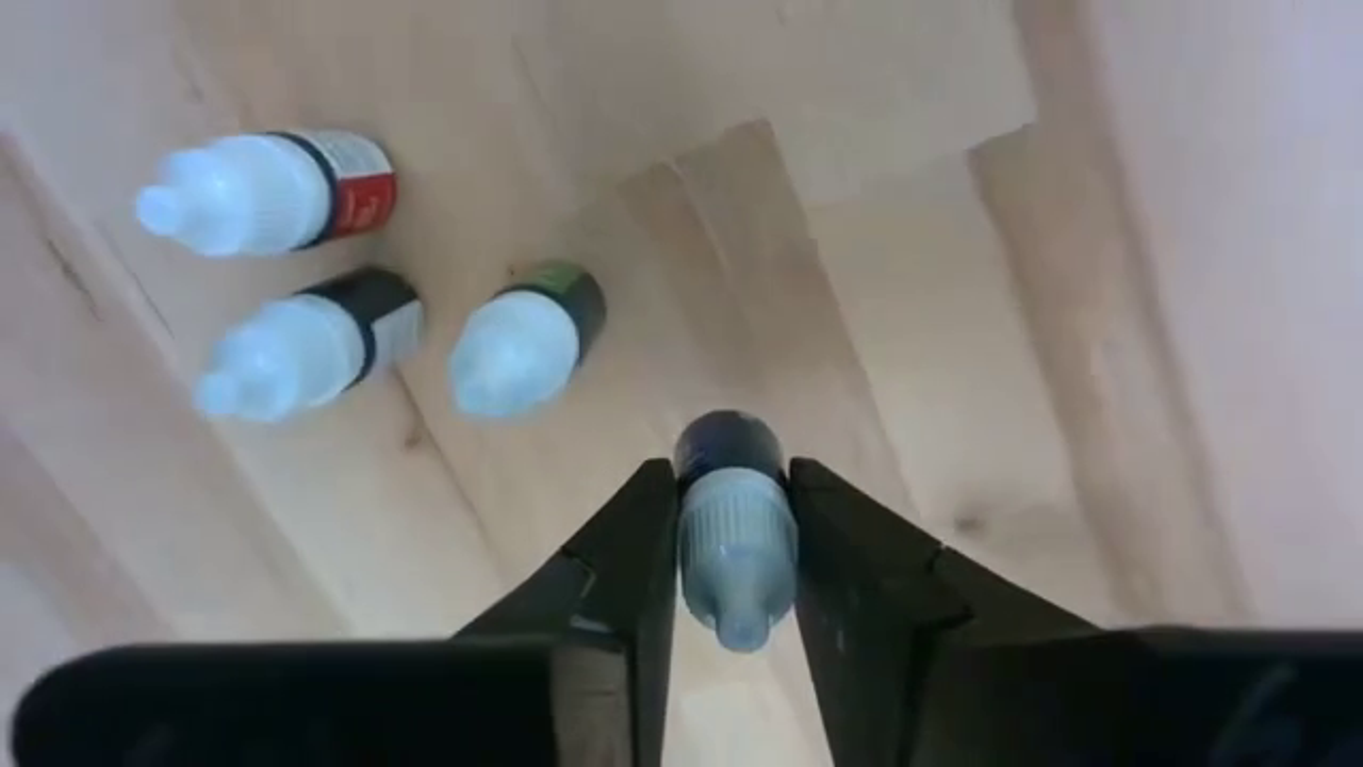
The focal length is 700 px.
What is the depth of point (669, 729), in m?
0.172
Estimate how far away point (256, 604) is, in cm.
16.7
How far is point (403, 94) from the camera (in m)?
0.126
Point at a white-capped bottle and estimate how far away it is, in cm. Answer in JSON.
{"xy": [258, 192], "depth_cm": 9.6}
